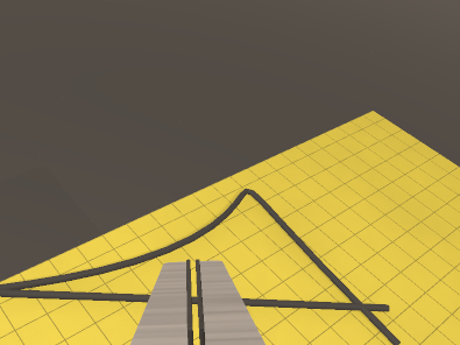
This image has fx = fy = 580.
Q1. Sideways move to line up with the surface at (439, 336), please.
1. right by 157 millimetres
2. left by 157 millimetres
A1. 1. right by 157 millimetres

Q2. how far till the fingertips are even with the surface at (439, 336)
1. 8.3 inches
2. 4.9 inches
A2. 1. 8.3 inches

